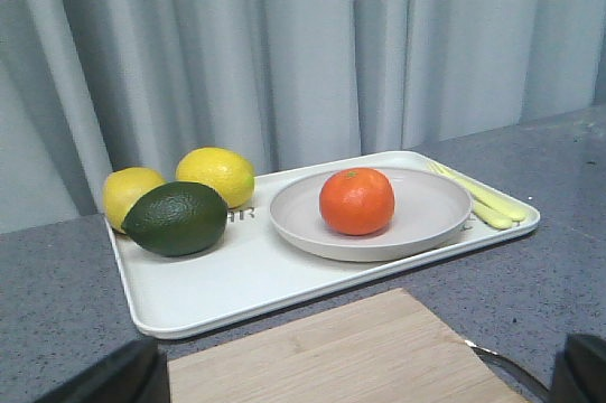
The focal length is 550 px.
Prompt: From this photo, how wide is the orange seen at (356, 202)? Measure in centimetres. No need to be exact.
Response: 7cm

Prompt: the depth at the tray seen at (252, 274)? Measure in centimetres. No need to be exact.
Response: 46cm

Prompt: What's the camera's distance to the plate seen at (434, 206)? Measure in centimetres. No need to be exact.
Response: 58cm

